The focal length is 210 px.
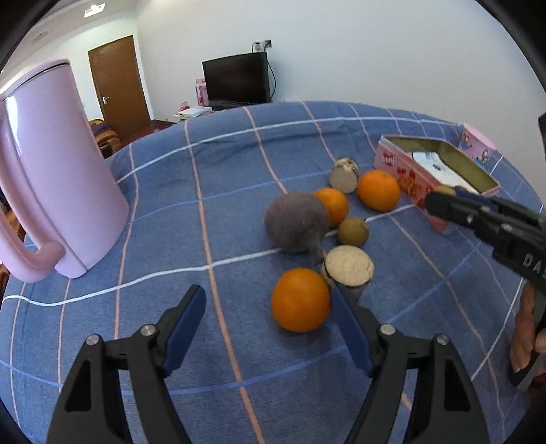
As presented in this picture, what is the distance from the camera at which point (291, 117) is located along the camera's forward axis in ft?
0.878

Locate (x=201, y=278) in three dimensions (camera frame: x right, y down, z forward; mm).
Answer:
(-50, 34, 153)

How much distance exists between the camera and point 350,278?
0.386 ft

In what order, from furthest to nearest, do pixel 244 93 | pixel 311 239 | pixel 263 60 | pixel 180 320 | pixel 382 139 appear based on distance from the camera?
pixel 244 93, pixel 263 60, pixel 382 139, pixel 311 239, pixel 180 320

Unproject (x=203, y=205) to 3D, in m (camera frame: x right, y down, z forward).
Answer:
(-0.067, -0.030, 0.213)

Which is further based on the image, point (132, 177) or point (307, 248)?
point (132, 177)

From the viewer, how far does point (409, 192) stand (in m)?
0.208

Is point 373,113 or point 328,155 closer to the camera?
point 328,155

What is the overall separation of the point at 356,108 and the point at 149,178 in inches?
13.72

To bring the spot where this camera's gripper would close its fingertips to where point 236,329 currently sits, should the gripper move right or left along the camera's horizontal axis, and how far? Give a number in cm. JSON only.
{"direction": "left", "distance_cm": 2.0}

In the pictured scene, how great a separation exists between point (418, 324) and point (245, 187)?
21.5cm

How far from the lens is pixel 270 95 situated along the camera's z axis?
1.301 meters

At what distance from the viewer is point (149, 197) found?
0.234 metres

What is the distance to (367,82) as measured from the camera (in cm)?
88.3

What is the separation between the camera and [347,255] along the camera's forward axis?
130mm

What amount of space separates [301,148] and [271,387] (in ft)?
0.886

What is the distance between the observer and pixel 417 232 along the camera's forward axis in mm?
174

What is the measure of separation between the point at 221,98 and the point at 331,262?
195.3 centimetres

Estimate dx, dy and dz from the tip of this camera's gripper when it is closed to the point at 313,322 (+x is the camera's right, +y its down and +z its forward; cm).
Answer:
(2.7, 1.6, -2.1)

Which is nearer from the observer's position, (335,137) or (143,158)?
(143,158)

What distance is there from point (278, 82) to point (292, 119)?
1404 mm

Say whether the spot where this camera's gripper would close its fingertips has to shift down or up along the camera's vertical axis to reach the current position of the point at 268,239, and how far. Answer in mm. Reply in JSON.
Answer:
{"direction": "up", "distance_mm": 30}

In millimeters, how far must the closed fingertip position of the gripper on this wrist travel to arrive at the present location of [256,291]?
18

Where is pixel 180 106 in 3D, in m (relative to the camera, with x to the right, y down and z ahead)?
(-1.209, -1.778, 2.333)

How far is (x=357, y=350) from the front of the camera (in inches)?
2.74

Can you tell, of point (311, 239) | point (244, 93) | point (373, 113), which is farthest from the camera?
point (244, 93)

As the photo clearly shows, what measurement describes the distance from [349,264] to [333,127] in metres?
0.239
